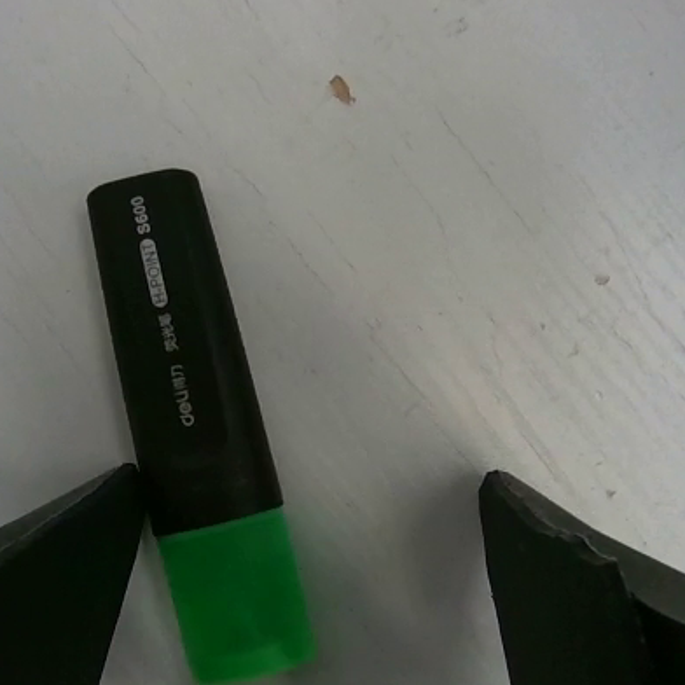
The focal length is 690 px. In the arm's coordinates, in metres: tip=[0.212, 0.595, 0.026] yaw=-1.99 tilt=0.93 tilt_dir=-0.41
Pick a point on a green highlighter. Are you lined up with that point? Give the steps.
Green highlighter: pixel (200, 507)
Spot straight below the gripper: (311, 487)
Error right in the image: about -0.022 m
Error up in the image: about -0.003 m
Image right, in the arm's axes = (cos(yaw), sin(yaw)) = (cos(-1.99), sin(-1.99)) = (-0.407, -0.913)
Image up, in the arm's axes = (-sin(yaw), cos(yaw)) = (0.913, -0.407)
Move = error right * image right + error up * image up = -0.022 * (-0.407, -0.913) + (-0.003) * (0.913, -0.407) = (0.006, 0.021) m
Target = tip + move = (0.212, 0.595) + (0.006, 0.021) = (0.218, 0.616) m
Distance to move = sqrt(0.006^2 + 0.021^2) = 0.022 m
Lined up (within 0.02 m)? 0.022 >= 0.02, so no
